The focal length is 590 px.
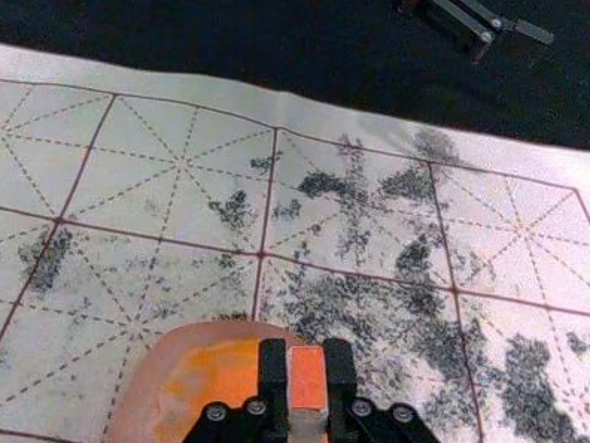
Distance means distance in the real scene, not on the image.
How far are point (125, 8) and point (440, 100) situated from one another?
241 millimetres

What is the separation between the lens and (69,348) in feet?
0.778

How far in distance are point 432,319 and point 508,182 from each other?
0.128 meters

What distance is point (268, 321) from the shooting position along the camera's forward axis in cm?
26.5

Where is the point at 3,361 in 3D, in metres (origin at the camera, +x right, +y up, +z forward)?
(-0.113, -0.054, 0.229)

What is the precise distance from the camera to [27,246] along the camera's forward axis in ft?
0.868

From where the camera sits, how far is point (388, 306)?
0.285 metres

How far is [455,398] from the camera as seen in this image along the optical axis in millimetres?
259

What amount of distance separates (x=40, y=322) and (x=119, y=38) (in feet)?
0.738

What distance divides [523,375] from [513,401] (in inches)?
0.64

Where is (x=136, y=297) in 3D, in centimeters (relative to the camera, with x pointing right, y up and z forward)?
(-7.0, -3.3, 25.9)

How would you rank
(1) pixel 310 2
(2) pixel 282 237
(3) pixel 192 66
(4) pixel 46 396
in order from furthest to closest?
(1) pixel 310 2 → (3) pixel 192 66 → (2) pixel 282 237 → (4) pixel 46 396

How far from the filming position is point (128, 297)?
0.848 feet

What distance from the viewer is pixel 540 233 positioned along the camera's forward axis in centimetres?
34.2

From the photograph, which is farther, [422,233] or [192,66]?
[192,66]

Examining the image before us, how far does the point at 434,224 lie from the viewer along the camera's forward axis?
12.95 inches

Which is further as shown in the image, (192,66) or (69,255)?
(192,66)
